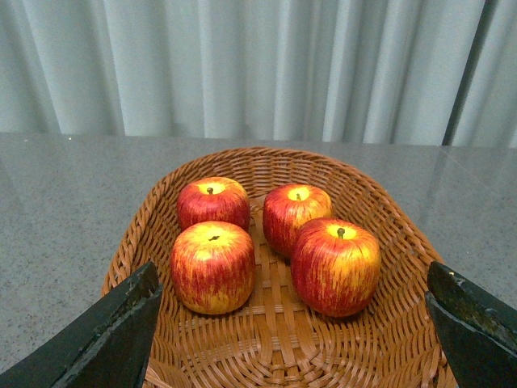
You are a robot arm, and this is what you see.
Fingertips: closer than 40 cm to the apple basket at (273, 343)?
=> Yes
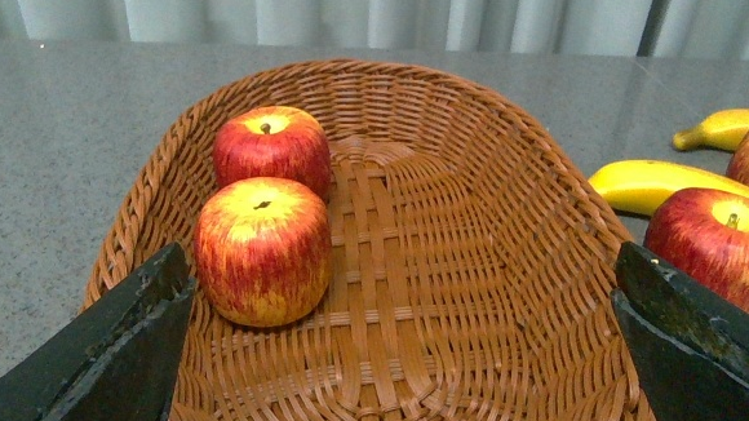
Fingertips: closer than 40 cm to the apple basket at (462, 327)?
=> Yes
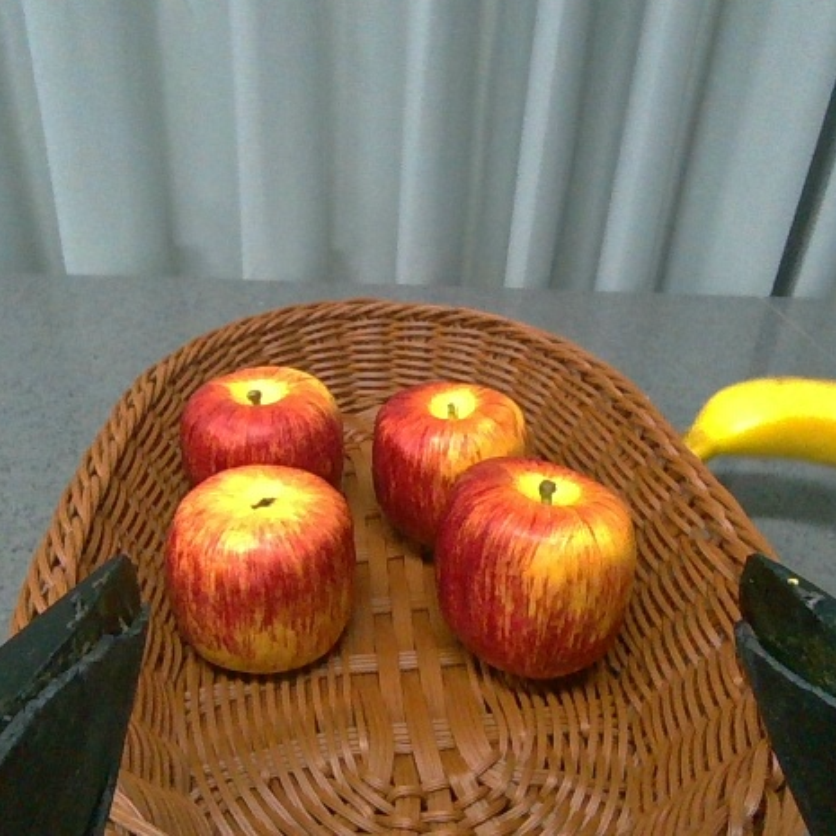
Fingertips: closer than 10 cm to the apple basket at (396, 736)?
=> No
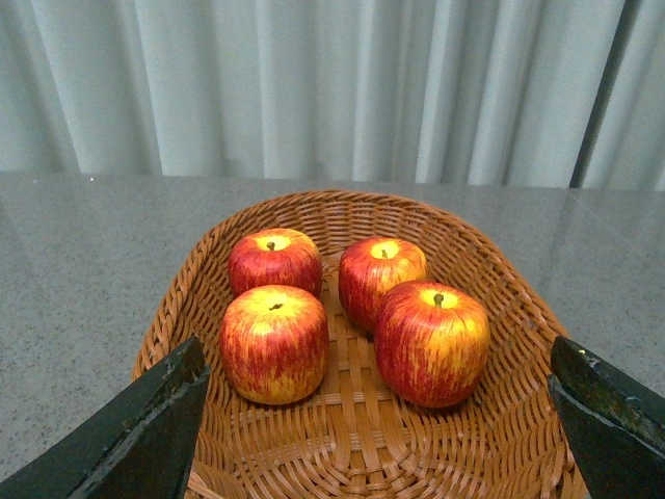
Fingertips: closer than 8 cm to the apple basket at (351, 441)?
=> No
